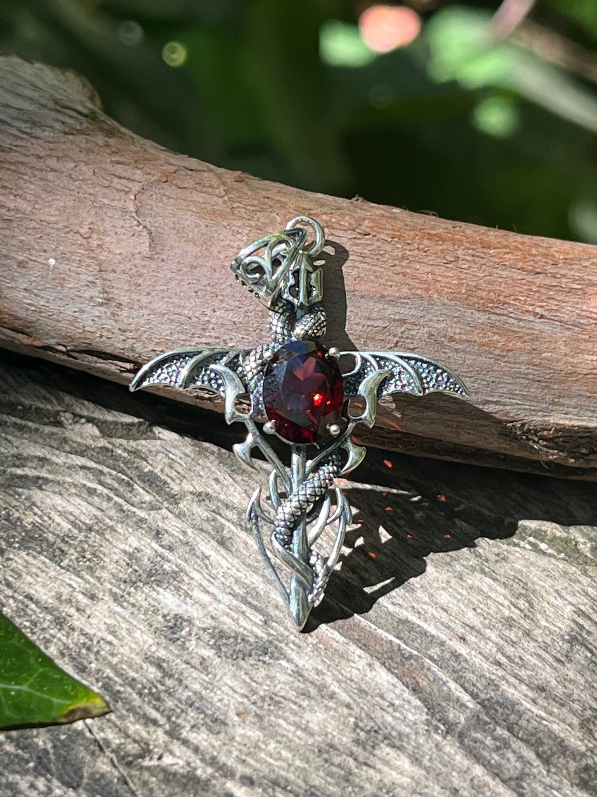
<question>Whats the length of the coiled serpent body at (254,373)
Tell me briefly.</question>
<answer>3 centimetres, roughly.</answer>
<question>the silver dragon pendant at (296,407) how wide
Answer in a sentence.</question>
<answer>My estimate is 4 centimetres.</answer>
